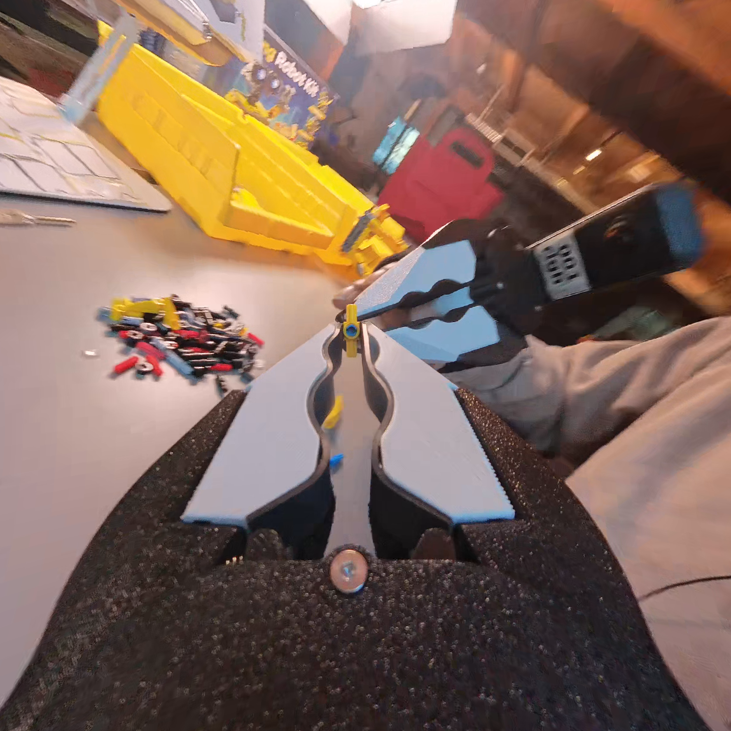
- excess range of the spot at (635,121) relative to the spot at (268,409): 121.0 in
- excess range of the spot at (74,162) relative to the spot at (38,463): 6.2 in
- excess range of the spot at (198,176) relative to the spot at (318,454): 11.0 in
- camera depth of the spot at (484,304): 8.3 in
